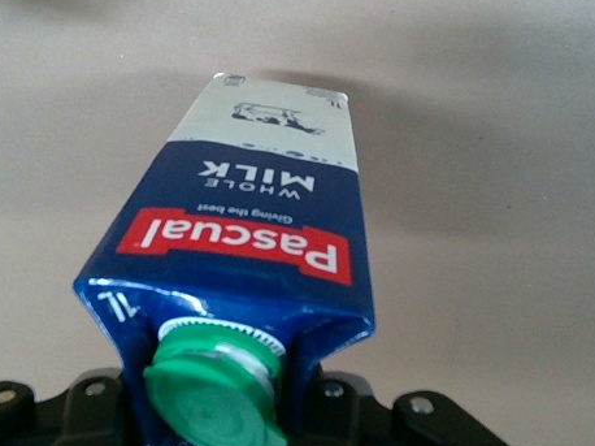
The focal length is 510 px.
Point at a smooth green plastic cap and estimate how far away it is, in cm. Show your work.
Location: (213, 377)
Opposite edges: (155, 356), (274, 416)
Size in the image = √((274 - 155)² + (416 - 356)²) = 133 px
True size ≈ 2.9 cm
Distance = focal length × true size / size in the image = 510 × 2.9 / 133 = 11.1 cm
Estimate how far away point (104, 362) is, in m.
0.45
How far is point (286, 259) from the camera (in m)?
0.12
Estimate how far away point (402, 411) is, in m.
0.11
